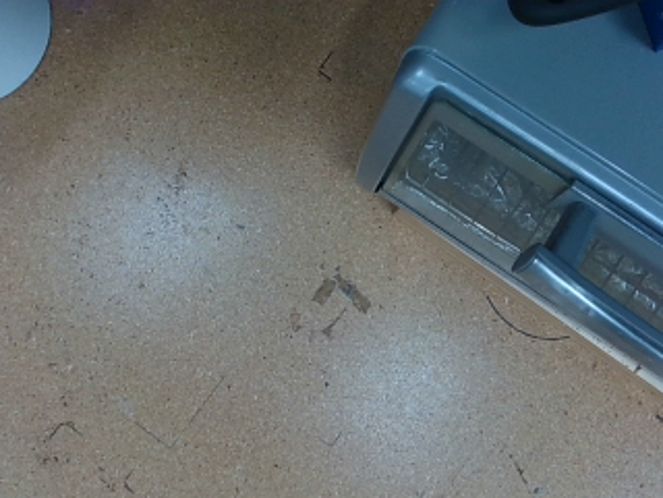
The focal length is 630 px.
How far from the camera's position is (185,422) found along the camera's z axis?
527 millimetres

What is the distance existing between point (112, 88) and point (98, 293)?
0.17 m

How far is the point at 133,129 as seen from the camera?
531mm

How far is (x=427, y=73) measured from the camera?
0.963 ft

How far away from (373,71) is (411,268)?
0.556 ft

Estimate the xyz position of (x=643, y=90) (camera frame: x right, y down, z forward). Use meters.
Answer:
(0.137, -0.071, 0.291)

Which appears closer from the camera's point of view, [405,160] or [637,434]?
[405,160]

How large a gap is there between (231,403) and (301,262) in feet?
0.43

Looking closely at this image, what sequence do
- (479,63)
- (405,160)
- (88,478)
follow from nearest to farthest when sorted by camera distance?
(479,63)
(405,160)
(88,478)

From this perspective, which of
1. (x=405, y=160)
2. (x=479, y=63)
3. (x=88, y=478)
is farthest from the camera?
(x=88, y=478)

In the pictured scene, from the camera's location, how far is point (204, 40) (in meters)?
0.54

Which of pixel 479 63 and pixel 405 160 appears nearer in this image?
pixel 479 63

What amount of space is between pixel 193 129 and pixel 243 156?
0.05 metres

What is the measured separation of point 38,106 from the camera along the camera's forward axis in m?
0.53

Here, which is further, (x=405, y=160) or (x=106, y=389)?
(x=106, y=389)

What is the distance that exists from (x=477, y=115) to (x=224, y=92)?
11.66 inches

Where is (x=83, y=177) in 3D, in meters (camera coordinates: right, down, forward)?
(-0.214, -0.057, 0.530)

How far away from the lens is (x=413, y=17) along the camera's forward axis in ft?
1.77

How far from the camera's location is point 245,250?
0.53 metres

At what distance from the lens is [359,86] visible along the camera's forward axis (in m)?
0.54

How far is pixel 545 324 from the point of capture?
0.53 metres

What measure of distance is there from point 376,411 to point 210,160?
0.825ft

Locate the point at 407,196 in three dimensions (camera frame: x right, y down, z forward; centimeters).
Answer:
(4.5, -3.5, 43.6)
